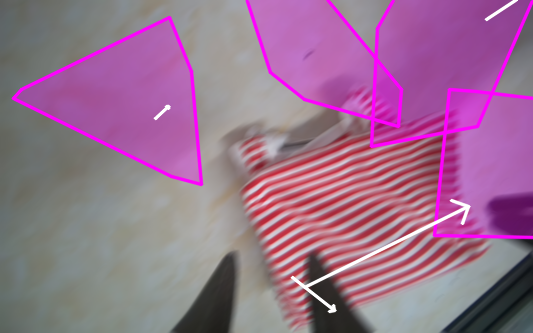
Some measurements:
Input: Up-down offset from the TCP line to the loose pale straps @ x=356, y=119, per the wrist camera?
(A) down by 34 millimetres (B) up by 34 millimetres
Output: B
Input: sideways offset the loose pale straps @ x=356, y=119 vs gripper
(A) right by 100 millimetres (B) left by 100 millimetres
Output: A
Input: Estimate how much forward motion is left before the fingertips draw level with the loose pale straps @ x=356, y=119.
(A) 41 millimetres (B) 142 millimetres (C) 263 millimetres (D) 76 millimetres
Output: B
